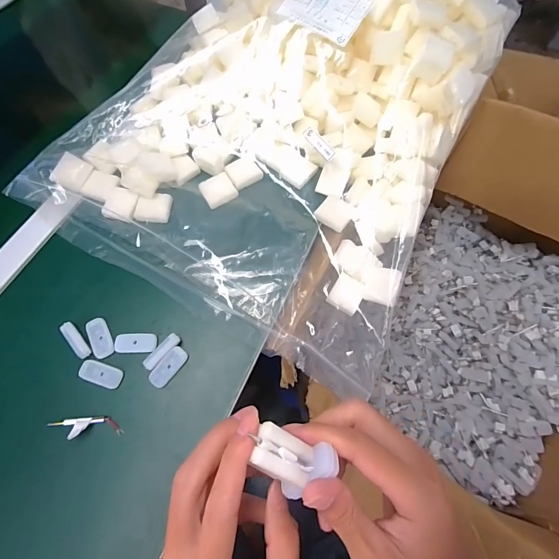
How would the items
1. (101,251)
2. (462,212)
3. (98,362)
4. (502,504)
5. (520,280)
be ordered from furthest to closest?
1. (462,212)
2. (520,280)
3. (502,504)
4. (101,251)
5. (98,362)

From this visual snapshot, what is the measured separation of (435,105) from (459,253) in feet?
1.270

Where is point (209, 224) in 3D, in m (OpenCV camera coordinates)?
(-0.092, -0.073, 0.426)

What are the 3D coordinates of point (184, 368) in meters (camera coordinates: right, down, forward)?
(-0.102, 0.090, 0.372)

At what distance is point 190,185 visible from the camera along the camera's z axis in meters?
0.444

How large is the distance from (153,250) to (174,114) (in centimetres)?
22.0

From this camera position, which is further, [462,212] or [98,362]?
[462,212]

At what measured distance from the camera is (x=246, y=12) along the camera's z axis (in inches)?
16.71

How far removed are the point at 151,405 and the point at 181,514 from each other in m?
0.175

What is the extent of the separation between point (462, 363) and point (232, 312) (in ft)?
1.688

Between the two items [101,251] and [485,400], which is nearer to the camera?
[101,251]

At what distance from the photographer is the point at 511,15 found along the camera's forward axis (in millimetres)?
445

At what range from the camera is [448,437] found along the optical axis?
63.6 cm

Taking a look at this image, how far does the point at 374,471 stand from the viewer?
0.219 meters

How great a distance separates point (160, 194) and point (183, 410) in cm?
25.5

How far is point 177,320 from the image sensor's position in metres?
0.385

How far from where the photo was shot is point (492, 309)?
0.668 meters

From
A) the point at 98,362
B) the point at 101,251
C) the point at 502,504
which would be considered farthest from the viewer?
the point at 502,504

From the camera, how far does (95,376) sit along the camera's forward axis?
36.0 centimetres

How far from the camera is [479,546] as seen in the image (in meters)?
0.420

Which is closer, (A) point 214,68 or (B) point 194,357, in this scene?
(B) point 194,357

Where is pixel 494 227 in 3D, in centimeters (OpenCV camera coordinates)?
(46.6, -12.0, 74.9)

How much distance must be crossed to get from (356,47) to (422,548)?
53.0cm
